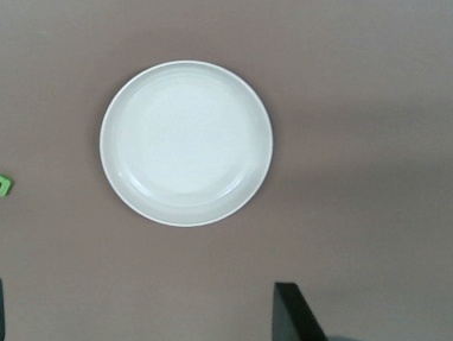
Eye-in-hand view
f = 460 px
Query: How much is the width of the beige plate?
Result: 20.2cm
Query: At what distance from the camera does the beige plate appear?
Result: 55.1cm
